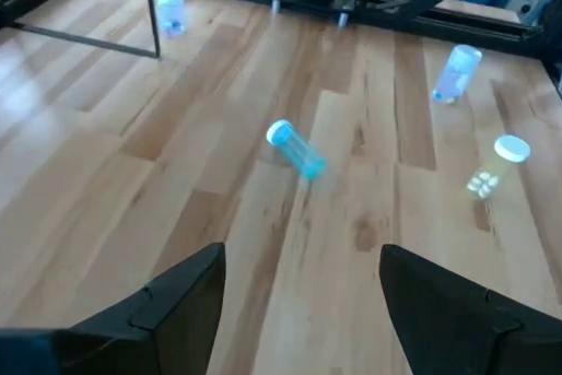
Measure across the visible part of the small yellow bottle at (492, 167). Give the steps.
True size ~ 6.2 cm
Edge pixels: (469, 191), (520, 140)
Size in pixels = sqrt((520 - 469)**2 + (191 - 140)**2) = 72 px
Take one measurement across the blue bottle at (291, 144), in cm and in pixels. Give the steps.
True size ~ 6.7 cm
Edge pixels: (271, 124), (320, 173)
Size in pixels = sqrt((320 - 271)**2 + (173 - 124)**2) = 69 px
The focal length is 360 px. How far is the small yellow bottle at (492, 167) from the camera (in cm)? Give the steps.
Distance = focal length * true size / size in pixels = 360 * 6.2 / 72 = 31.0 cm
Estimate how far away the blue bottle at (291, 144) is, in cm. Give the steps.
Distance = focal length * true size / size in pixels = 360 * 6.7 / 69 = 35.0 cm
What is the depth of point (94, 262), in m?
0.258
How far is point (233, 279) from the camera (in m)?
0.261
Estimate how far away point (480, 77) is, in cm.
48.7
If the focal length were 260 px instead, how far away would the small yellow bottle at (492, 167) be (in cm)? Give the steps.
Distance = focal length * true size / size in pixels = 260 * 6.2 / 72 = 22.4 cm
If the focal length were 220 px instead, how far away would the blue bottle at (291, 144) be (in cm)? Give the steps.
Distance = focal length * true size / size in pixels = 220 * 6.7 / 69 = 21.4 cm
